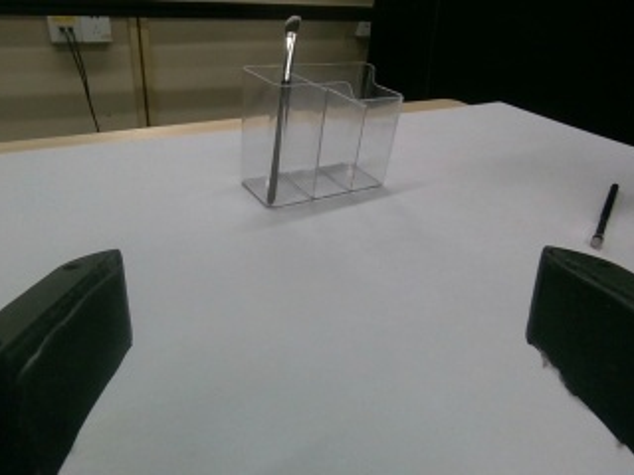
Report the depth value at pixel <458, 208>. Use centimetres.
about 39.1 centimetres
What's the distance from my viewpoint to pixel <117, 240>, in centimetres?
about 28.8 centimetres
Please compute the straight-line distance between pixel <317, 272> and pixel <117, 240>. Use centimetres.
about 14.0 centimetres
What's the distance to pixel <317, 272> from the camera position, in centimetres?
about 28.6 centimetres
